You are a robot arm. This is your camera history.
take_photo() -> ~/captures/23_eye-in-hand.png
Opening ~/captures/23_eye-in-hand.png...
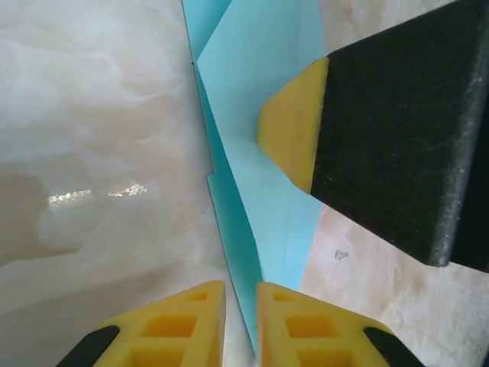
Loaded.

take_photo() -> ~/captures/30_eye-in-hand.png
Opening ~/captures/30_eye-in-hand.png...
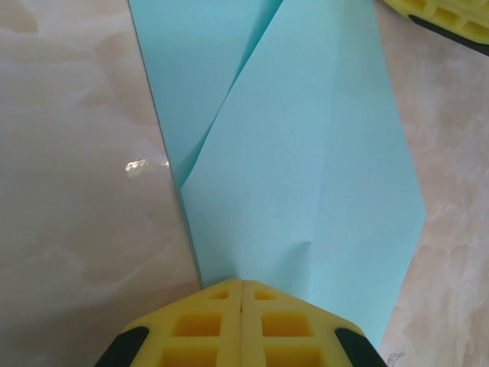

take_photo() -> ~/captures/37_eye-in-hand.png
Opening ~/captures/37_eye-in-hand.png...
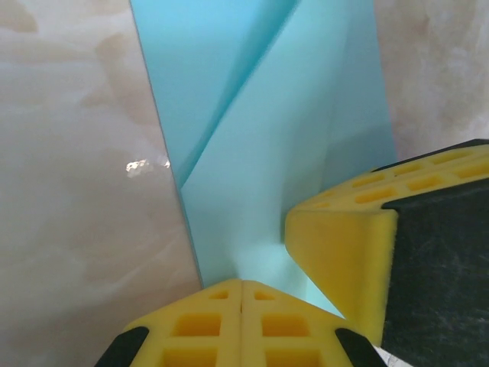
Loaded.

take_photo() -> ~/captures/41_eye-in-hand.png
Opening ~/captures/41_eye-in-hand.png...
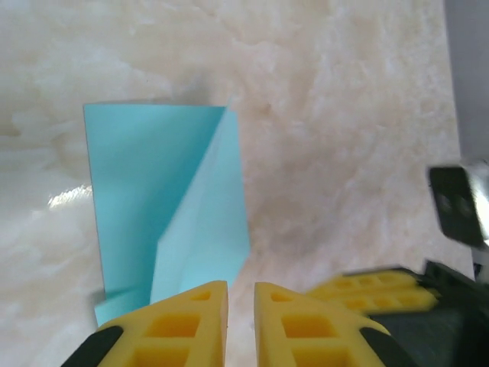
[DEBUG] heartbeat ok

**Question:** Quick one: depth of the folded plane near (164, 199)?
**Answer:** around 17.1 centimeters

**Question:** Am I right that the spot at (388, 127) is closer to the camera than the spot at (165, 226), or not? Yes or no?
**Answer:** no

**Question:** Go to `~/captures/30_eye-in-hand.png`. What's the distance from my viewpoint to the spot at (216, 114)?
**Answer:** around 8.7 centimeters

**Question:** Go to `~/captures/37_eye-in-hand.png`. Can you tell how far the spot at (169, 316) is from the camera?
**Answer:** around 6.8 centimeters

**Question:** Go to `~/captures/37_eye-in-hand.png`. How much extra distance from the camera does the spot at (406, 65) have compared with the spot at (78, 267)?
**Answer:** around 5.7 centimeters

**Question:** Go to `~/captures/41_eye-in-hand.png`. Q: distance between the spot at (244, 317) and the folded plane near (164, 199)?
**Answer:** around 10.0 centimeters

